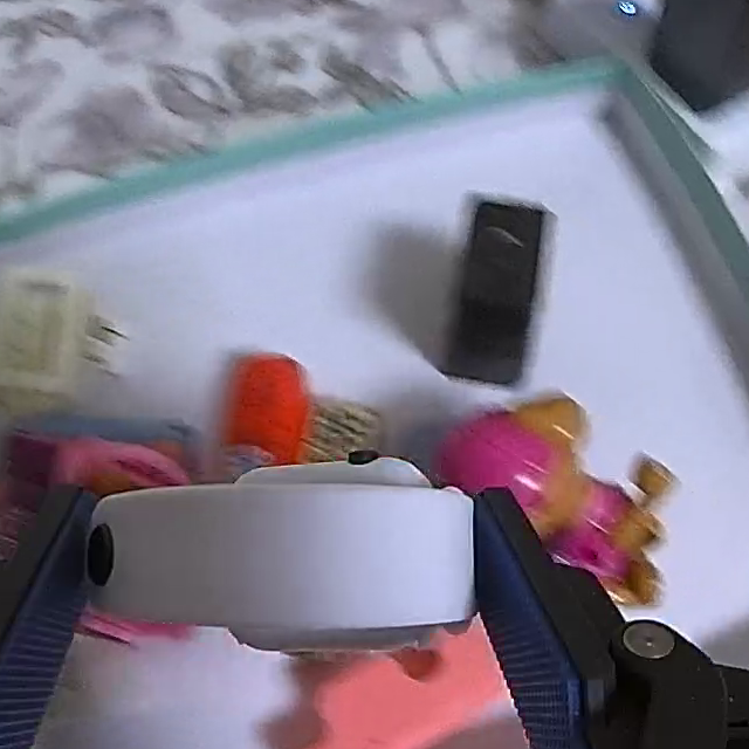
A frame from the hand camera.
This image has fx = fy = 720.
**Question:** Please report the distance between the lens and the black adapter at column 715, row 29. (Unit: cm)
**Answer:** 21.1 cm

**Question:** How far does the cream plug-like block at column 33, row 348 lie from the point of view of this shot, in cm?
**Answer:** 24.9 cm

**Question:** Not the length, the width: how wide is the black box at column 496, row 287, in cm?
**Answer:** 2.5 cm

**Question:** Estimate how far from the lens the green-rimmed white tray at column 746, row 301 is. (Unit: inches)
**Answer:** 8.5 in

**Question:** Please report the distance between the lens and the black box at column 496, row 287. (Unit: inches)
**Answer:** 7.8 in

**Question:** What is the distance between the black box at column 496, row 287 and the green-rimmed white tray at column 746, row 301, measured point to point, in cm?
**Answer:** 10.6 cm

